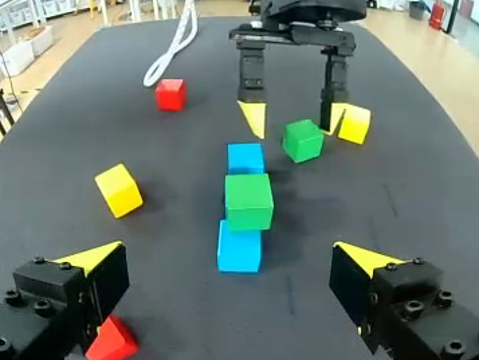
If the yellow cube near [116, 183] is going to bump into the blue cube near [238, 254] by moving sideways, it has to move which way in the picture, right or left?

right

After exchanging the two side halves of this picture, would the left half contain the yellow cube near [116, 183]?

no

